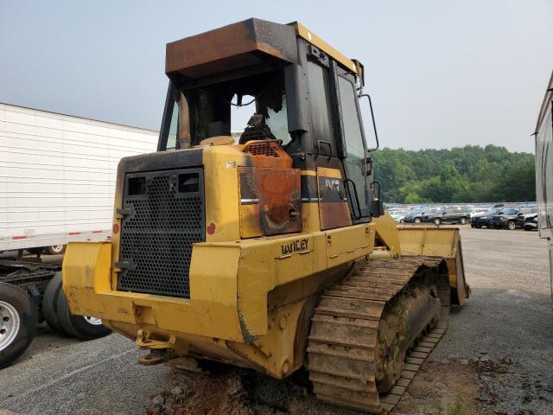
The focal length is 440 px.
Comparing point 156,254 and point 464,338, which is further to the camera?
point 464,338

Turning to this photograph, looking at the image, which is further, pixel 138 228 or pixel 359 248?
pixel 359 248

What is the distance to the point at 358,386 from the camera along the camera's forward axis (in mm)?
3352

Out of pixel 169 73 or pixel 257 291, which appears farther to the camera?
pixel 169 73

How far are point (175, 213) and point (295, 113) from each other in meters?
1.32

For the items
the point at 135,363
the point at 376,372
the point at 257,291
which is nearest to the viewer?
the point at 257,291

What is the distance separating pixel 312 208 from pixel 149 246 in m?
1.37

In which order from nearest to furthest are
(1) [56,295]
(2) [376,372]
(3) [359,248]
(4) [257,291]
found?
(4) [257,291]
(2) [376,372]
(3) [359,248]
(1) [56,295]

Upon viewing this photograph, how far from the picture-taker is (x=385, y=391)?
3.92 metres

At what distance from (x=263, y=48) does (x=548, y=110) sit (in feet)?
12.8

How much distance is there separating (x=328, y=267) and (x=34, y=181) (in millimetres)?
6181

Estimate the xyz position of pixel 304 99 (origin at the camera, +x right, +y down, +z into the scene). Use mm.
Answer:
(246, -943, 3867)

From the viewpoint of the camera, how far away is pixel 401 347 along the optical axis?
14.2 feet

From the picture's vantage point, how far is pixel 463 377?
179 inches

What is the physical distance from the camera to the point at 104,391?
15.0 feet

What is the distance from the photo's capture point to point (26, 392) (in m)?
4.64

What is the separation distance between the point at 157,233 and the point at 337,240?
58.5 inches

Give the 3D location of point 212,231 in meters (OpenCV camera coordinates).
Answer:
(-0.46, 0.17, 3.16)

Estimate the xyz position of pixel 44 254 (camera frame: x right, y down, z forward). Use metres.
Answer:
(-5.10, 1.03, 9.70)

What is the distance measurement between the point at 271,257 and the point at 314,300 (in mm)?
1170

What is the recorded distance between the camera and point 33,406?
4.28 m

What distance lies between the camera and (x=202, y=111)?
4523 mm

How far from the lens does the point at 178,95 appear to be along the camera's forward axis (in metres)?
4.37
